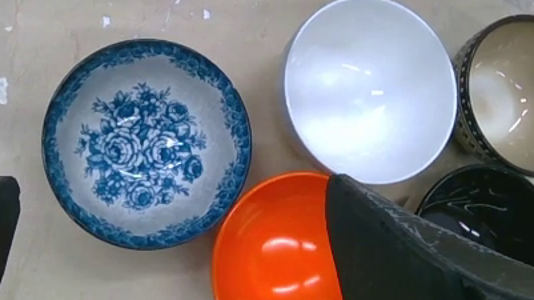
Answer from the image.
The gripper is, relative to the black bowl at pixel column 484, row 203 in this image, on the left.
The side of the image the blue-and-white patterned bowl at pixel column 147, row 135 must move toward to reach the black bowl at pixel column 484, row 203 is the right.
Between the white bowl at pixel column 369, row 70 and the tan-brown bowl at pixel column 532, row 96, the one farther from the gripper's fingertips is the tan-brown bowl.
